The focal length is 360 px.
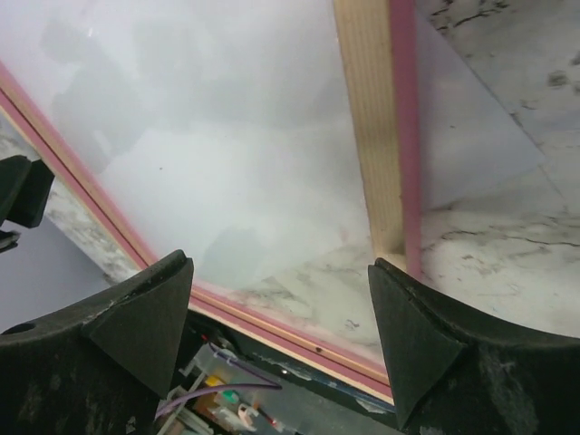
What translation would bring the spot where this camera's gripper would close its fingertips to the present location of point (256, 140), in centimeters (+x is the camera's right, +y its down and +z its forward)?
(-1.3, -6.0, 3.3)

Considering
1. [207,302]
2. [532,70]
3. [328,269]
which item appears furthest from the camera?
[207,302]

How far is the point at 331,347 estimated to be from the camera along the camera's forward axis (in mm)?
327

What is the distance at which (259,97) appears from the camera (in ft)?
0.524

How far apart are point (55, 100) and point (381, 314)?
288 mm

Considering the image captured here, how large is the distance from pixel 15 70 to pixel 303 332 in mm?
324

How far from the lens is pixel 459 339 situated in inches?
2.80

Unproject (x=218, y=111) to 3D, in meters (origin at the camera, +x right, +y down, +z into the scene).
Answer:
(-0.038, -0.055, 0.182)

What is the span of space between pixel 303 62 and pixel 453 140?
63mm

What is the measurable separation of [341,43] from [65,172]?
32.4 cm

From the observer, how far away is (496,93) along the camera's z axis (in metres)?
0.108

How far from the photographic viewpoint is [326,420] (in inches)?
22.53

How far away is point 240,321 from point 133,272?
258 mm

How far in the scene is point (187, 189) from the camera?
26.1cm

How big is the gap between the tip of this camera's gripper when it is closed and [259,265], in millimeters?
141

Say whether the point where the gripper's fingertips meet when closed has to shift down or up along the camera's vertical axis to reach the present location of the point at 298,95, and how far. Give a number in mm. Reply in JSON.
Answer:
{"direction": "up", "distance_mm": 71}

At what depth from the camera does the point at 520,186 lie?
12.5 centimetres

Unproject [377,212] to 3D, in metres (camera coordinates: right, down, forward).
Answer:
(0.036, -0.003, 0.153)

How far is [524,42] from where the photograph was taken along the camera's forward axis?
95mm

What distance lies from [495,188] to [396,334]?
0.067m

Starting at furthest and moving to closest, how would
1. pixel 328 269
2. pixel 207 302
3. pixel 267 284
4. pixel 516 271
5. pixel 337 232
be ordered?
pixel 207 302, pixel 267 284, pixel 328 269, pixel 337 232, pixel 516 271

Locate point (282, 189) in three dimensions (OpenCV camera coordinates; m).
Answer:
(-0.006, -0.017, 0.200)

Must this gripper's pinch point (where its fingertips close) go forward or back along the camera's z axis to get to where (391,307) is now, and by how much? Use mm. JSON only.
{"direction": "back", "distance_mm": 32}

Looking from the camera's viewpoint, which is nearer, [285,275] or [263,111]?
[263,111]

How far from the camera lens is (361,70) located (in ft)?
0.374

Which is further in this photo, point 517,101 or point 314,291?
point 314,291

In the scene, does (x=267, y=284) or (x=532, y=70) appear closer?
(x=532, y=70)
